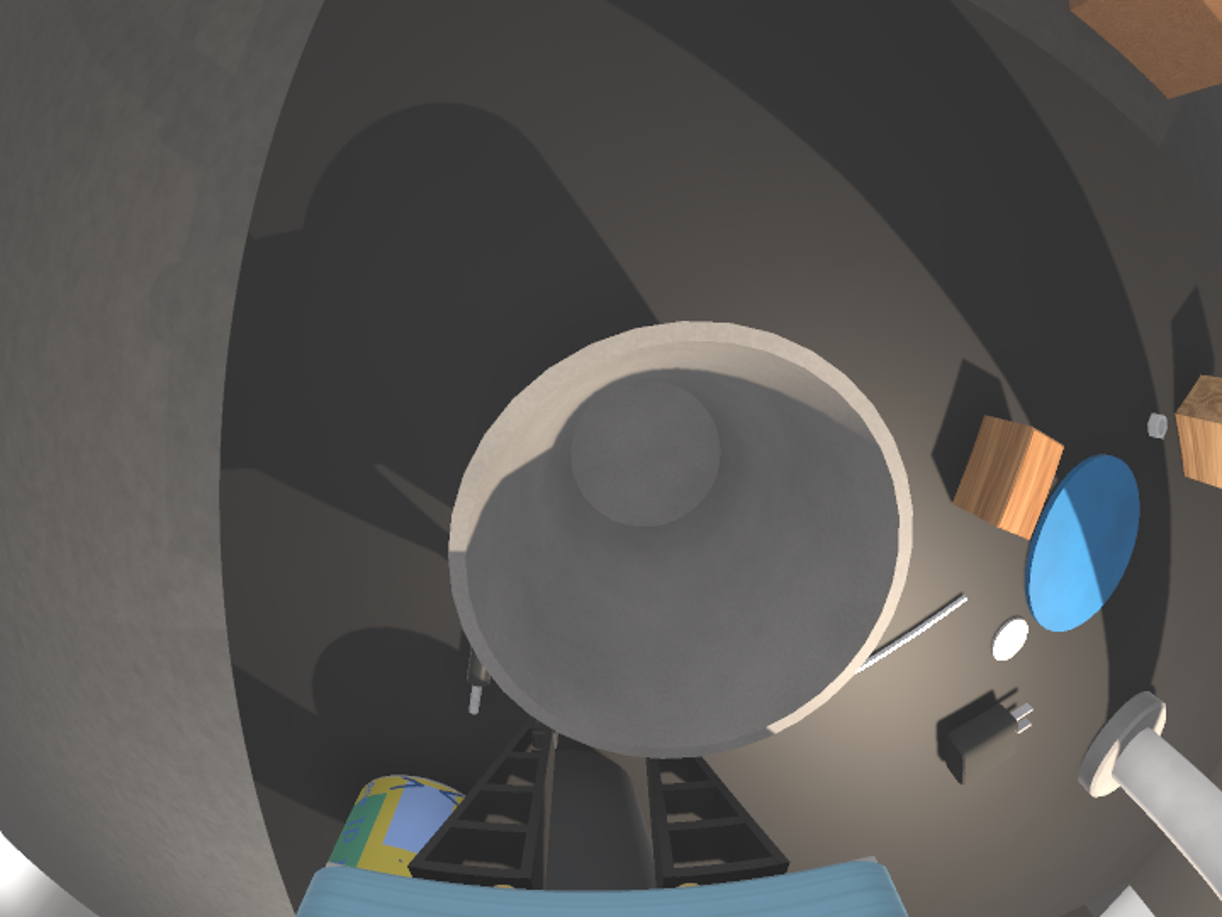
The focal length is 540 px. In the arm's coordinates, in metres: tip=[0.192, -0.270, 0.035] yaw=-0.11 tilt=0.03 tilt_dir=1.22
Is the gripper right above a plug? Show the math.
Plug: pixel (983, 741)
Where the gripper would land: (599, 625)
Offset right in the image ≈ 0.193 m
Offset up in the image ≈ -0.082 m
Image right, in the arm's axes = (cos(yaw), sin(yaw)) = (cos(-0.11), sin(-0.11)) = (0.994, -0.110)
Image up, in the arm's axes = (-sin(yaw), cos(yaw)) = (0.110, 0.994)
Move = offset right × image right + offset up × image up = 0.193 × (0.994, -0.110) + (-0.082) × (0.110, 0.994) = (0.183, -0.103) m
New position = tip + move = (0.192, -0.270) + (0.183, -0.103) = (0.375, -0.373) m
Distance to move = √(0.183² + (-0.103)²) = 0.210 m
Lined up (within 0.02 m)? 0.210 ≥ 0.02, so no
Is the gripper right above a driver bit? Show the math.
Driver bit: pixel (913, 632)
Where the gripper would land: (599, 625)
Offset right in the image ≈ 0.140 m
Offset up in the image ≈ -0.016 m
Image right, in the arm's axes = (cos(yaw), sin(yaw)) = (cos(-0.11), sin(-0.11)) = (0.994, -0.110)
Image up, in the arm's axes = (-sin(yaw), cos(yaw)) = (0.110, 0.994)
Move = offset right × image right + offset up × image up = 0.140 × (0.994, -0.110) + (-0.016) × (0.110, 0.994) = (0.137, -0.031) m
New position = tip + move = (0.192, -0.270) + (0.137, -0.031) = (0.329, -0.301) m
Distance to move = √(0.137² + (-0.031)²) = 0.140 m
Lined up (within 0.02 m)? 0.140 ≥ 0.02, so no
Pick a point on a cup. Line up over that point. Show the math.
Cup: pixel (681, 539)
Where the gripper would land: (599, 625)
Offset right in the image ≈ 0.029 m
Offset up in the image ≈ 0.042 m
Image right, in the arm's axes = (cos(yaw), sin(yaw)) = (cos(-0.11), sin(-0.11)) = (0.994, -0.110)
Image up, in the arm's axes = (-sin(yaw), cos(yaw)) = (0.110, 0.994)
Move = offset right × image right + offset up × image up = 0.029 × (0.994, -0.110) + 0.042 × (0.110, 0.994) = (0.033, 0.039) m
New position = tip + move = (0.192, -0.270) + (0.033, 0.039) = (0.225, -0.231) m
Distance to move = √(0.033² + 0.039²) = 0.051 m
Lined up already (within 0.02 m)? 0.051 ≥ 0.02, so no
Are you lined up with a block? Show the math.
Block: pixel (1008, 476)
Where the gripper would land: (599, 625)
Offset right in the image ≈ 0.156 m
Offset up in the image ≈ 0.062 m
Image right, in the arm's axes = (cos(yaw), sin(yaw)) = (cos(-0.11), sin(-0.11)) = (0.994, -0.110)
Image up, in the arm's axes = (-sin(yaw), cos(yaw)) = (0.110, 0.994)
Move = offset right × image right + offset up × image up = 0.156 × (0.994, -0.110) + 0.062 × (0.110, 0.994) = (0.162, 0.044) m
New position = tip + move = (0.192, -0.270) + (0.162, 0.044) = (0.354, -0.226) m
Distance to move = √(0.162² + 0.044²) = 0.168 m
Lined up (within 0.02 m)? 0.168 ≥ 0.02, so no
